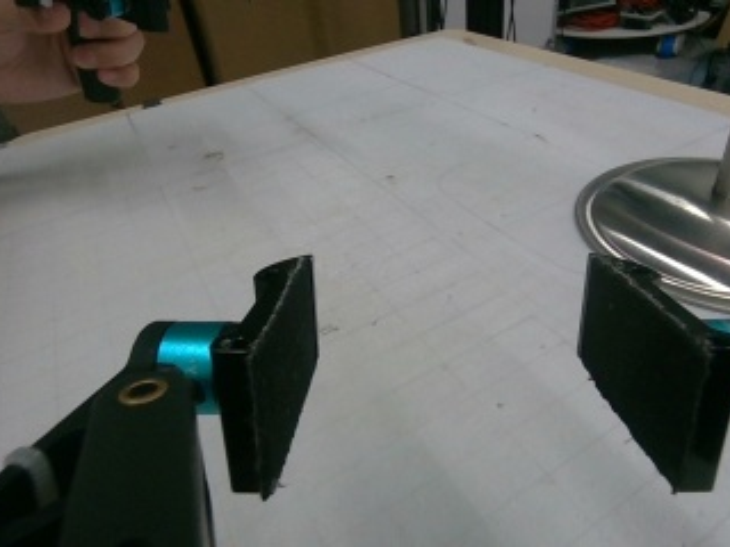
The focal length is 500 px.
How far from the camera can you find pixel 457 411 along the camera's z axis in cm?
18.2

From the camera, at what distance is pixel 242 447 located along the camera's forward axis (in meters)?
0.073

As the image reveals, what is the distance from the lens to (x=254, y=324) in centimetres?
7.9

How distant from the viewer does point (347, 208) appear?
0.311 metres

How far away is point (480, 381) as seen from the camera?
192 millimetres

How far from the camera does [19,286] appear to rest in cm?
29.2

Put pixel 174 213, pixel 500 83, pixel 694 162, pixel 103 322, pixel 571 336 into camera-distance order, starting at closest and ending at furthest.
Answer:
pixel 571 336
pixel 103 322
pixel 694 162
pixel 174 213
pixel 500 83

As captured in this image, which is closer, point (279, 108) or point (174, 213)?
point (174, 213)

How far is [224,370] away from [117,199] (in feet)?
1.117

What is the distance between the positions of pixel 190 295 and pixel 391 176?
0.504ft

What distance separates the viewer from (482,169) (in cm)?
33.0

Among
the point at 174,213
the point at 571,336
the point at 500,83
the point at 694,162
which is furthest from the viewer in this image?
the point at 500,83

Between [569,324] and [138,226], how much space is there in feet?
0.879

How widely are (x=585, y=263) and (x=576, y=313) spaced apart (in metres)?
0.038

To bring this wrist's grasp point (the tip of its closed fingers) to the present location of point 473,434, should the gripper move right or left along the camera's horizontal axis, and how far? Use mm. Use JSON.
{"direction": "right", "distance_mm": 22}

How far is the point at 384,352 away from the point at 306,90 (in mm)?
386

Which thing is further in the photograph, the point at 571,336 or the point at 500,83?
the point at 500,83

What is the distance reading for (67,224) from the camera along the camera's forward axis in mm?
344

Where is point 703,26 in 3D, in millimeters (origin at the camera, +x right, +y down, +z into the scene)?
(1898, -1389, 2632)

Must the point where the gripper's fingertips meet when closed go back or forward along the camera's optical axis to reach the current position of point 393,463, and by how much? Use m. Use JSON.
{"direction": "forward", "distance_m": 0.058}

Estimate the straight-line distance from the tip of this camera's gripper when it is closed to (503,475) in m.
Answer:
0.082

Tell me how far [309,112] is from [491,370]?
34.3cm

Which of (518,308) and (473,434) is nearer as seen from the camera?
(473,434)

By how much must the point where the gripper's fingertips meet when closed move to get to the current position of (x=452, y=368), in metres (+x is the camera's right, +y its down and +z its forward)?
(0.019, 0.032, 0.087)

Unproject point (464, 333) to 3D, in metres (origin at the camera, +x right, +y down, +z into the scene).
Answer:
(0.043, 0.026, 0.213)

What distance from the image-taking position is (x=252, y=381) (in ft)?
0.233

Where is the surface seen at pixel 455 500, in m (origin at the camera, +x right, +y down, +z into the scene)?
(0.029, 0.072, 0.156)
